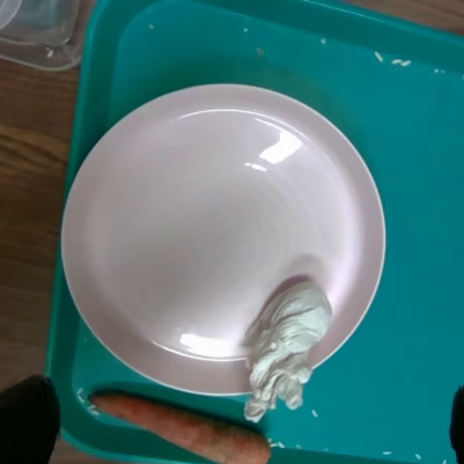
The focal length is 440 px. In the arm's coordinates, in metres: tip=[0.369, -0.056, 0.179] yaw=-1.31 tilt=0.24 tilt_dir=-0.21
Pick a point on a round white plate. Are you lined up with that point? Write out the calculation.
Round white plate: at (223, 207)
Spot straight below the gripper: (224, 228)
Gap right in the picture ≈ 0.000 m
Gap up in the picture ≈ 0.013 m
Picture right, in the arm's axes = (cos(yaw), sin(yaw)) = (cos(-1.31), sin(-1.31)) = (0.258, -0.966)
Picture up, in the arm's axes = (-sin(yaw), cos(yaw)) = (0.966, 0.258)
Move = gap right * picture right + gap up * picture up = 0.000 * (0.258, -0.966) + 0.013 * (0.966, 0.258) = (0.013, 0.003) m
Goal = tip + move = (0.369, -0.056) + (0.013, 0.003) = (0.382, -0.053) m
Distance to move = sqrt(0.013^2 + 0.003^2) = 0.013 m
Lined up (within 0.02 m)? 0.013 < 0.02, so yes
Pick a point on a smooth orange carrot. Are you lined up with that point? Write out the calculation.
Smooth orange carrot: at (233, 445)
Spot straight below the gripper: (224, 228)
Gap right in the picture ≈ 0.005 m
Gap up in the picture ≈ -0.142 m
Picture right, in the arm's axes = (cos(yaw), sin(yaw)) = (cos(-1.31), sin(-1.31)) = (0.258, -0.966)
Picture up, in the arm's axes = (-sin(yaw), cos(yaw)) = (0.966, 0.258)
Move = gap right * picture right + gap up * picture up = 0.005 * (0.258, -0.966) + (-0.142) * (0.966, 0.258) = (-0.136, -0.041) m
Goal = tip + move = (0.369, -0.056) + (-0.136, -0.041) = (0.233, -0.097) m
Distance to move = sqrt((-0.136)^2 + (-0.041)^2) = 0.142 m
Lined up (within 0.02 m)? 0.142 >= 0.02, so no
